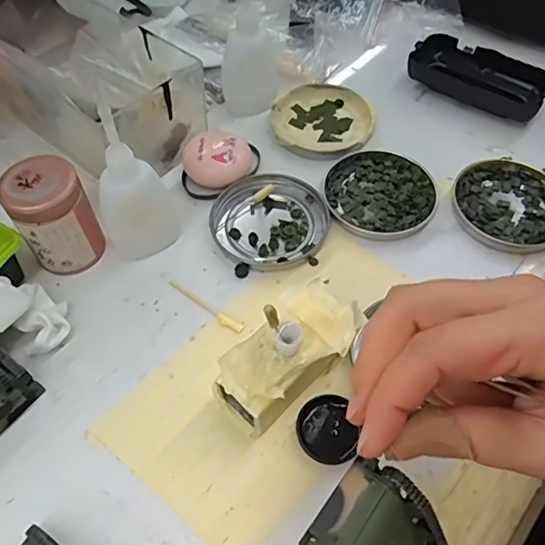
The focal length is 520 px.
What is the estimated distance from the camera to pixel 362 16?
19.00 inches

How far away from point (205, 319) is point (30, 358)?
10.4 cm

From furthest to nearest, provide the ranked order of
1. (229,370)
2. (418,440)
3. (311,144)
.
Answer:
1. (311,144)
2. (229,370)
3. (418,440)

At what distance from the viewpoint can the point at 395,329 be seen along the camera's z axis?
7.48 inches

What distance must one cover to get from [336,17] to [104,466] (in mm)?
418

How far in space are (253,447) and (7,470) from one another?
0.130 m

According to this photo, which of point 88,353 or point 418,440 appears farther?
point 88,353

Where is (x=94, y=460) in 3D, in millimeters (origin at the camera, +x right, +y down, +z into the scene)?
(-94, 99, 275)

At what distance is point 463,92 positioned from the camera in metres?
0.424

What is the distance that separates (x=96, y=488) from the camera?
267mm

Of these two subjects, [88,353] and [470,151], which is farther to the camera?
[470,151]

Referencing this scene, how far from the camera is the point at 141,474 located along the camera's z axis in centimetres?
27.0

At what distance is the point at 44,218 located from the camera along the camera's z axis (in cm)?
29.5

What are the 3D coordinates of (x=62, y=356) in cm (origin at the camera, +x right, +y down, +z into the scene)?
(-12.4, 5.0, 30.8)

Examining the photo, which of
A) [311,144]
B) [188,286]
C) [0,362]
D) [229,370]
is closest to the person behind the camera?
[229,370]

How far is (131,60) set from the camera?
42.3 cm

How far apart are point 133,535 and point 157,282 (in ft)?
0.483

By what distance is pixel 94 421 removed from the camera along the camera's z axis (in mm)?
285

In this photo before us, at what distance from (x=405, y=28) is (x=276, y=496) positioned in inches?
16.86

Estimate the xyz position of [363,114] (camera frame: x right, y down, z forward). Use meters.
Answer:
(0.073, -0.126, 0.418)

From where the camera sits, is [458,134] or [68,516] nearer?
[68,516]

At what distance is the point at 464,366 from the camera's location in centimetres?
16.9

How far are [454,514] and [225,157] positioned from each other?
0.276 m
